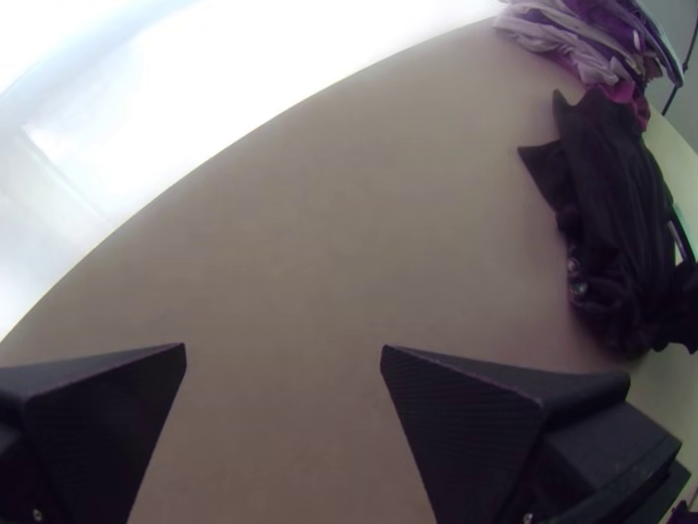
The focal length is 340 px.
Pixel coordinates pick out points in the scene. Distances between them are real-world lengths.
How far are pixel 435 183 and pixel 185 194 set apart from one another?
0.271 metres

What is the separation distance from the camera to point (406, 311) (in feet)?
0.890

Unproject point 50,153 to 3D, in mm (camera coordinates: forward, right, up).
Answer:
(298, -389, 153)

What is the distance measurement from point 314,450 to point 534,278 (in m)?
0.240

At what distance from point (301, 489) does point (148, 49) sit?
50.8cm

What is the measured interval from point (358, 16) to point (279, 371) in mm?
550

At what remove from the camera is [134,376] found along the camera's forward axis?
6.6 cm

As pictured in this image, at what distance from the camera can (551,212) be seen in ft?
1.009

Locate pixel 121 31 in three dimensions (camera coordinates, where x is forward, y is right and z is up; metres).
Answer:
(0.264, -0.257, 0.290)

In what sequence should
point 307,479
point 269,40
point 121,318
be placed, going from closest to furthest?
point 307,479
point 121,318
point 269,40

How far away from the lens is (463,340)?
258mm

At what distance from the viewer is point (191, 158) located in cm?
45.9

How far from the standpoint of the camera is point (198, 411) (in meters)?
0.238

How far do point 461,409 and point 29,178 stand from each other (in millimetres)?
530

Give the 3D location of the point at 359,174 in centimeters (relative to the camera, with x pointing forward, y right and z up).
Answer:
(33.6, 1.2, 8.9)

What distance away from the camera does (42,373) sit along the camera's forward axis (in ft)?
0.140

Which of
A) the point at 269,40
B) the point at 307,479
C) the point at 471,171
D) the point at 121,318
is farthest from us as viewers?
the point at 269,40

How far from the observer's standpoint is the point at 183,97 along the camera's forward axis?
39.0 cm

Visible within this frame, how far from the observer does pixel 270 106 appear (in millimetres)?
483

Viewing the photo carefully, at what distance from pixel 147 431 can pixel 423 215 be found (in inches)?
11.20

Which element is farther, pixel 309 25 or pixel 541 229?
pixel 309 25

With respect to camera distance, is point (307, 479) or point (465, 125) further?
point (465, 125)

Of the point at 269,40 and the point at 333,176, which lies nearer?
the point at 333,176
